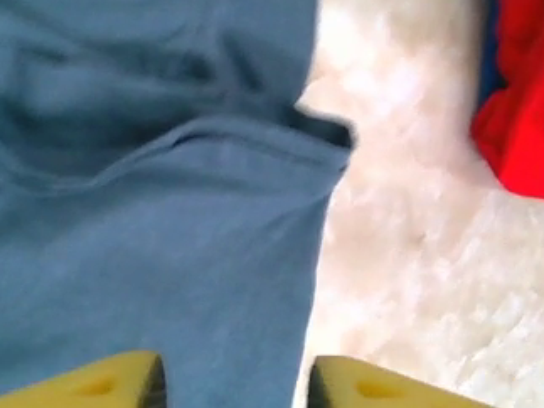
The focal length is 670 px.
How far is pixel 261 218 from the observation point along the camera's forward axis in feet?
1.014

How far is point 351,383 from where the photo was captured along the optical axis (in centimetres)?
8.4

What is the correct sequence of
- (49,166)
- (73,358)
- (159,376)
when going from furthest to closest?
1. (73,358)
2. (49,166)
3. (159,376)

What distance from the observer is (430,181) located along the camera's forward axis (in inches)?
17.27

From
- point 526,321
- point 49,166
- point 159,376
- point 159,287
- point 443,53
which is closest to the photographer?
point 159,376

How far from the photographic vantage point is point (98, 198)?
26.4 cm

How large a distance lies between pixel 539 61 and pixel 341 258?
0.176 meters

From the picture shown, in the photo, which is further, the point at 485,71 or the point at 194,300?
the point at 485,71

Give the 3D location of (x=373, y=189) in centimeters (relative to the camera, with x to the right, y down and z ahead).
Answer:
(6.0, -0.9, 40.1)

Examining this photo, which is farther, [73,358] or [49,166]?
[73,358]

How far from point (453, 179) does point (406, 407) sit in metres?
0.396

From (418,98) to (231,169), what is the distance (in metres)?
0.186

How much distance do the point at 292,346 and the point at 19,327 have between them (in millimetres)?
133

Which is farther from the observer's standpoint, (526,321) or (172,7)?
(526,321)

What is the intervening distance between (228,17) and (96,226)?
0.114m

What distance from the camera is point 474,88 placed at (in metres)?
0.463

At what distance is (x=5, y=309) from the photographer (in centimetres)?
25.0

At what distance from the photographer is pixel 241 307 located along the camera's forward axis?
0.319 m

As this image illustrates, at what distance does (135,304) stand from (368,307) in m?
0.167

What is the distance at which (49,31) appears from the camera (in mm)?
242

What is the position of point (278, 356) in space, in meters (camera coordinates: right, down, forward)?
(0.003, 0.073, 0.327)

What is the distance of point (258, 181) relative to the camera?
0.958 ft

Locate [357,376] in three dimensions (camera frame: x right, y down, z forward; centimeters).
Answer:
(1.1, 2.1, 8.6)
